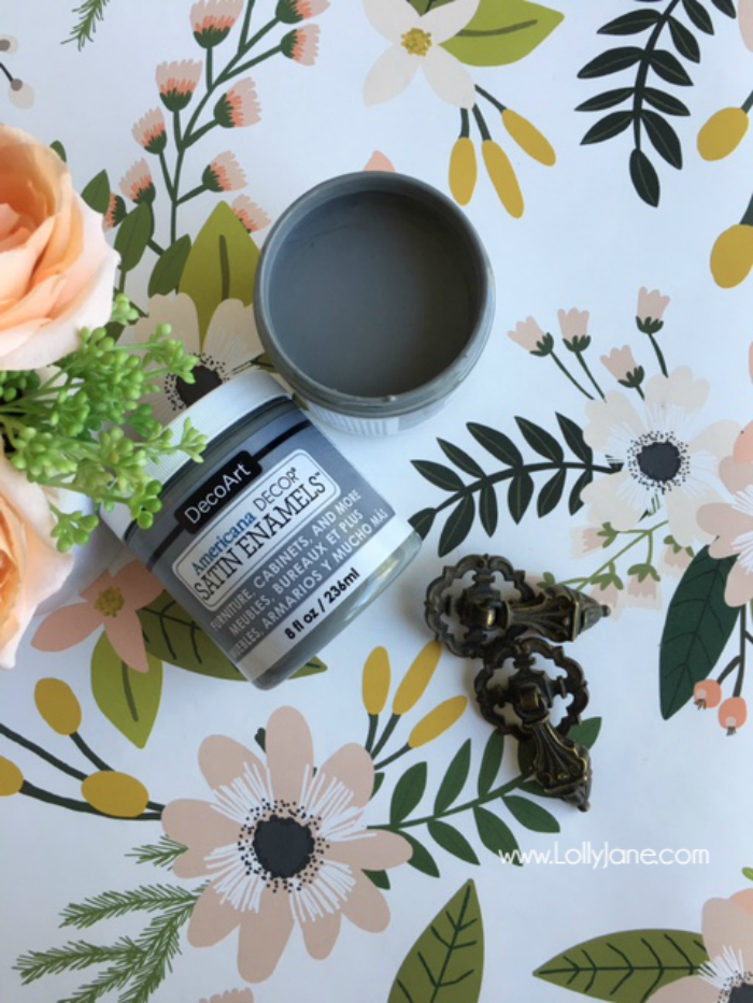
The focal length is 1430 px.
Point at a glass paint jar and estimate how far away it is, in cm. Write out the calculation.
Pixel: (267, 530)
Opposite edges: (207, 395), (318, 650)
Size in the image = √((318 - 207)² + (650 - 395)²) = 278 px
True size ≈ 8.3 cm
Distance from the camera = focal length × true size / size in the image = 1430 × 8.3 / 278 = 42.7 cm
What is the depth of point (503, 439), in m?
0.477
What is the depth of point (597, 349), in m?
0.478
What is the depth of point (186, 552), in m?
0.425
